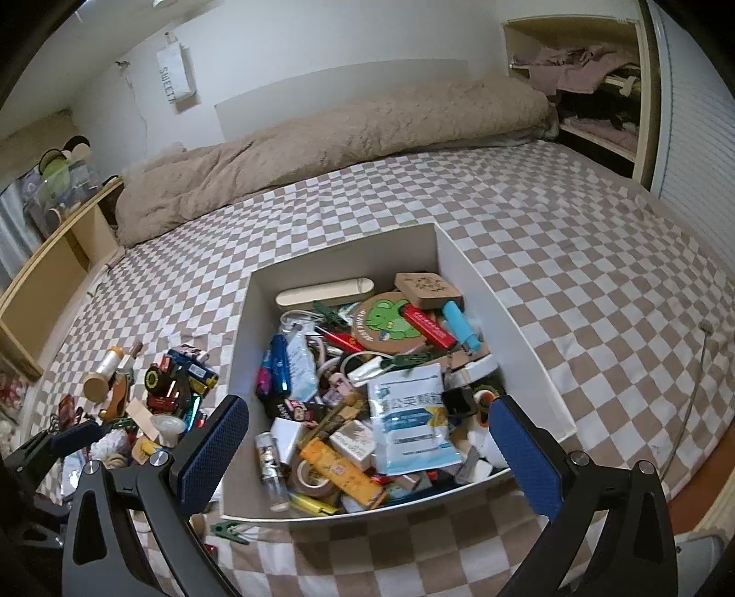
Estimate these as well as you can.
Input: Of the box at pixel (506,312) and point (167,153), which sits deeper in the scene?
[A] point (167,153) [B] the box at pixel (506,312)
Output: [A]
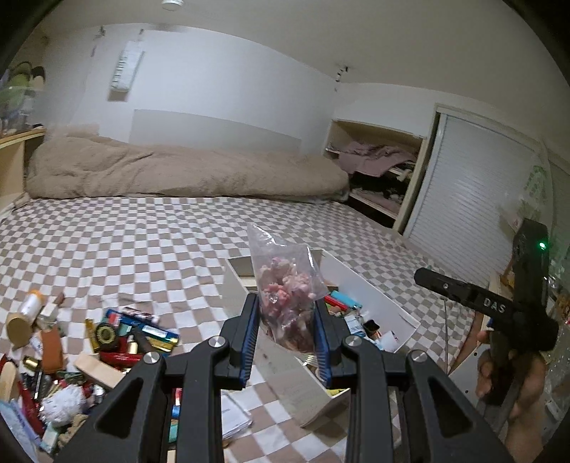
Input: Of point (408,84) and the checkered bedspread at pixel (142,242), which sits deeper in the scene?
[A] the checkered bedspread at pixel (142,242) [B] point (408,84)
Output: [B]
